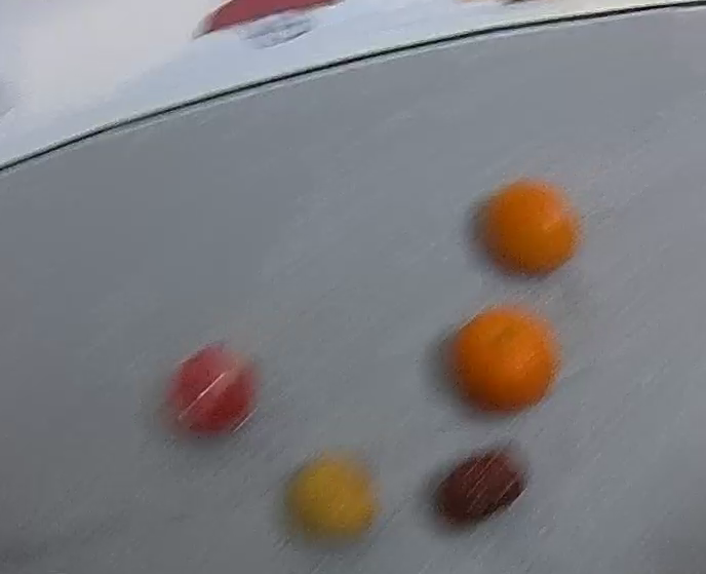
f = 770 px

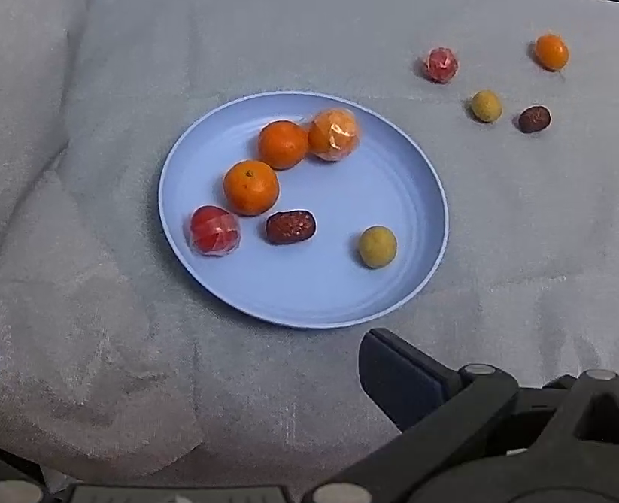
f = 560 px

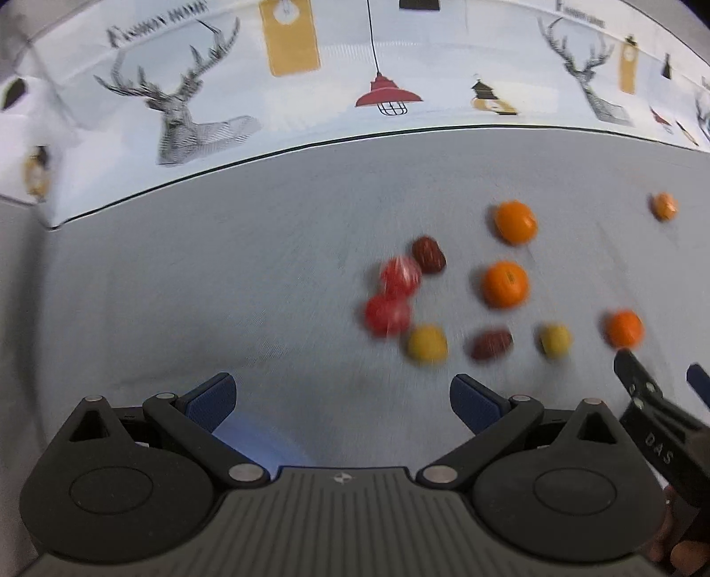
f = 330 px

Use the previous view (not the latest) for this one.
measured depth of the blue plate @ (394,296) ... 35.9 cm.
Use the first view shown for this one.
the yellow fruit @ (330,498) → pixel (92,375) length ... 11.2 cm.
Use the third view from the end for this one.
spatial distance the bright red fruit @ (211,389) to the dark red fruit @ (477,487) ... 9.6 cm.
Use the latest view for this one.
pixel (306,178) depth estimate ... 29.0 cm.
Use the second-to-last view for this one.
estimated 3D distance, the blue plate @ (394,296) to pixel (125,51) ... 31.9 cm.
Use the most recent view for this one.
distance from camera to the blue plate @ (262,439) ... 18.6 cm.
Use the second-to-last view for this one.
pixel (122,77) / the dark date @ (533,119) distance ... 36.7 cm.
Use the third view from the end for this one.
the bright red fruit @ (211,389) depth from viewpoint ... 25.9 cm.
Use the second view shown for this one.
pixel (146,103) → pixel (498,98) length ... 30.7 cm.
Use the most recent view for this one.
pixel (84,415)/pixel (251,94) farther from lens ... Pixel (251,94).
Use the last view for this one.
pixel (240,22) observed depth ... 27.4 cm.
